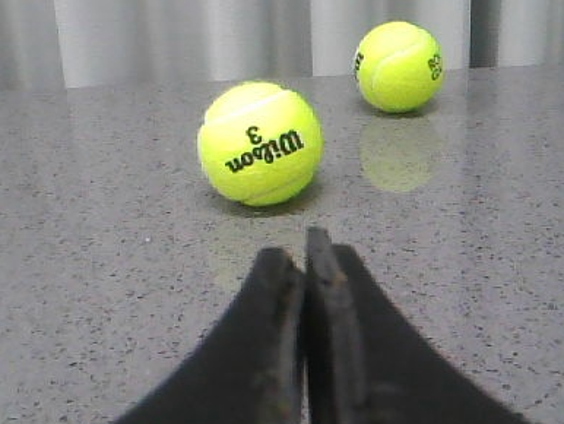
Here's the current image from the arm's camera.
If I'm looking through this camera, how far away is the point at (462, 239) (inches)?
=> 13.9 inches
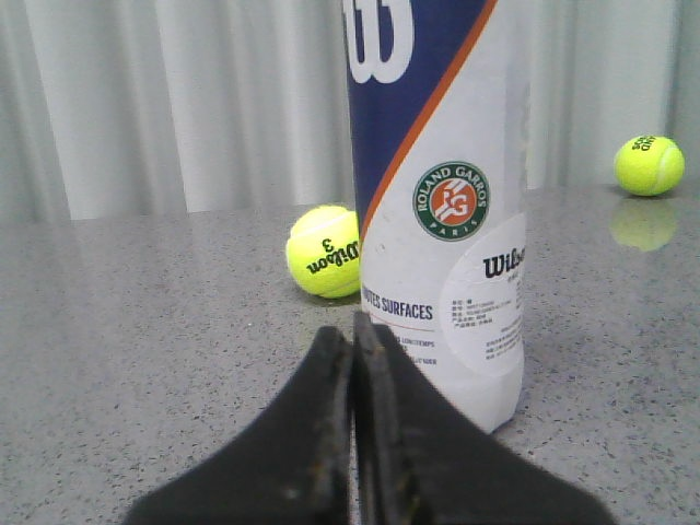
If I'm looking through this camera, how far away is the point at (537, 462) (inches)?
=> 9.0 inches
